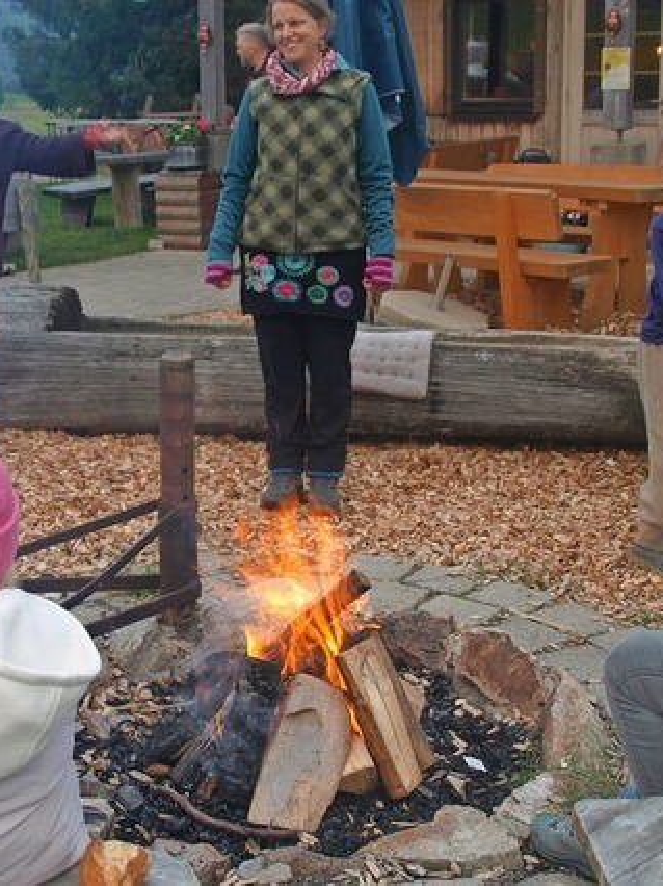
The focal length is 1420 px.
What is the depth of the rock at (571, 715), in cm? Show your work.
Opposite edges: (565, 672), (565, 770)
Real span: about 24.6 cm
Span in pixels = 770 - 672 = 98 px
Depth = focal length * real span / span in pixels = 1420 * 24.6 / 98 = 356.4 cm
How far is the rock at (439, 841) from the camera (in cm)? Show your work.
Opposite edges: (361, 849), (522, 864)
Real span: about 35.7 cm
Span in pixels = sqrt((522 - 361)^2 + (864 - 849)^2) = 162 px
Depth = focal length * real span / span in pixels = 1420 * 35.7 / 162 = 312.9 cm
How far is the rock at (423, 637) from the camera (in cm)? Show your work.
Opposite edges: (380, 629), (457, 629)
Real span: about 23.2 cm
Span in pixels = 457 - 380 = 77 px
Depth = focal length * real span / span in pixels = 1420 * 23.2 / 77 = 427.8 cm
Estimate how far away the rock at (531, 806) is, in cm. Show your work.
Opposite edges: (504, 827), (556, 777)
Real span: about 16.6 cm
Span in pixels = sqrt((556 - 504)^2 + (827 - 777)^2) = 72 px
Depth = focal length * real span / span in pixels = 1420 * 16.6 / 72 = 327.4 cm
